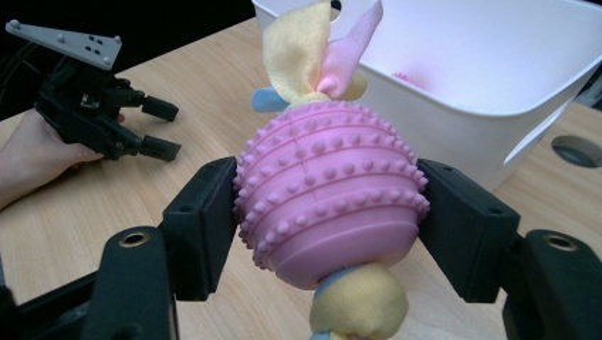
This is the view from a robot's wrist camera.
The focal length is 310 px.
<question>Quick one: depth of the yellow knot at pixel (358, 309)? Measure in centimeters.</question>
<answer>about 7.3 centimeters</answer>
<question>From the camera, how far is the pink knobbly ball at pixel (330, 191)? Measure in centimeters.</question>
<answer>about 7.7 centimeters</answer>
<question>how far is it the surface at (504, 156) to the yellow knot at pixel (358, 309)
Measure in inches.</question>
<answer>about 6.8 inches</answer>
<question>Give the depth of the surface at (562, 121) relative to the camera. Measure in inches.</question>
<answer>about 14.3 inches</answer>
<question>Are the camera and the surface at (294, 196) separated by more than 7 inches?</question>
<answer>nope</answer>
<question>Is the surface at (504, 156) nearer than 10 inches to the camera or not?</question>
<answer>yep</answer>
